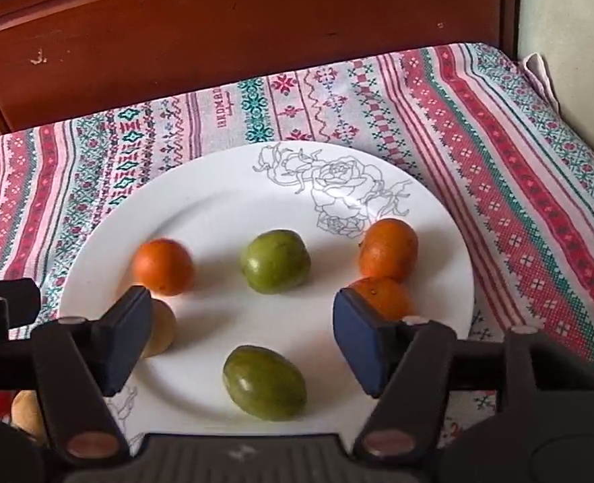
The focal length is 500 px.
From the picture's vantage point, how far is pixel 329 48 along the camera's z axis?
0.362 meters

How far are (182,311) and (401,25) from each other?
265mm

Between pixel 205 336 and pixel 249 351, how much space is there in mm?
43

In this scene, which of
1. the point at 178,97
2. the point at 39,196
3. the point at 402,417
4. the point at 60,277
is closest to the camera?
the point at 402,417

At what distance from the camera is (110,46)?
342 mm

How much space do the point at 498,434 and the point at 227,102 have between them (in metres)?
0.334

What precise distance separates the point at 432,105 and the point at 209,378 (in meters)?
0.237

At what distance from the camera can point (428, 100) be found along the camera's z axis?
34.2 centimetres

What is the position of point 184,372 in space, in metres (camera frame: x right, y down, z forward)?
(-0.050, 0.061, 0.221)

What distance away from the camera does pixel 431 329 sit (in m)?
0.093

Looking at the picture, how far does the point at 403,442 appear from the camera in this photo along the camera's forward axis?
6.3cm

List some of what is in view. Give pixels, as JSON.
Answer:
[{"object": "brownish fruit", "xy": [161, 325]}]

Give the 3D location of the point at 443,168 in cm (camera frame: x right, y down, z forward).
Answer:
(9.0, -4.2, 29.6)

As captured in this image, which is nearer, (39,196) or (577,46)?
(577,46)

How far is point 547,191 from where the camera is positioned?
0.864 feet

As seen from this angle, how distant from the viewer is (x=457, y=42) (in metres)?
0.368

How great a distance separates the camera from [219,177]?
30.2cm

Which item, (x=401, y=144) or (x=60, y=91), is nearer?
(x=401, y=144)
